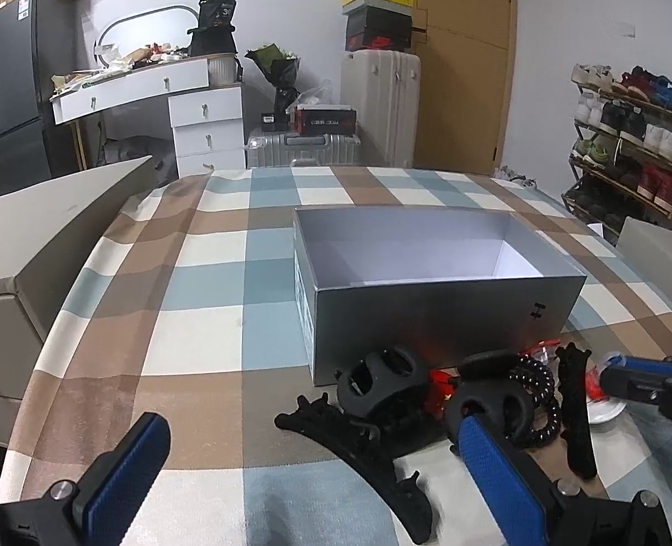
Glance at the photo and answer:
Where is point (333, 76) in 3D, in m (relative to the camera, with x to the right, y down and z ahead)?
(0.002, -1.144, 1.750)

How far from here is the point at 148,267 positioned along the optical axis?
277 millimetres

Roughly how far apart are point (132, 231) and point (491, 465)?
15.54 inches

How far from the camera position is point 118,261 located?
28.5cm

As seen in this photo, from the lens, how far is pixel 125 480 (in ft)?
0.204

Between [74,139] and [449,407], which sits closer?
[449,407]

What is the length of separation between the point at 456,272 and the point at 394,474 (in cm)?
19.0

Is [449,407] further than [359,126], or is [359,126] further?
[359,126]

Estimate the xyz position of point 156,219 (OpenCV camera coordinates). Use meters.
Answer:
(-0.211, -0.070, 0.364)

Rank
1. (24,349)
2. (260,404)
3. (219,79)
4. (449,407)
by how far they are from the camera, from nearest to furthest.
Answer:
1. (449,407)
2. (260,404)
3. (24,349)
4. (219,79)

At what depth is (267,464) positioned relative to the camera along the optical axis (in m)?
0.138

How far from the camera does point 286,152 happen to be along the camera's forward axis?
1.328 m

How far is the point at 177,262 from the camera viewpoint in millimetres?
284

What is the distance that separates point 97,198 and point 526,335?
17.24 inches

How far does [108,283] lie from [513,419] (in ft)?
1.033

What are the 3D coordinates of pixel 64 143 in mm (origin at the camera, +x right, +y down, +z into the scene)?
(-1399, -753, 1288)

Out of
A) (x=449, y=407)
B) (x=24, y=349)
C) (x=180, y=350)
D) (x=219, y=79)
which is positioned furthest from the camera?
(x=219, y=79)

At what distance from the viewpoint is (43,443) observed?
119 mm

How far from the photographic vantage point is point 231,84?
136.4cm

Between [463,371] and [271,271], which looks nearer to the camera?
[463,371]

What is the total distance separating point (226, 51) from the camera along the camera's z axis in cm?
130.0

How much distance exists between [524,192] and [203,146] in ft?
4.563

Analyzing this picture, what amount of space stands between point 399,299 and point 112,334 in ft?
0.638
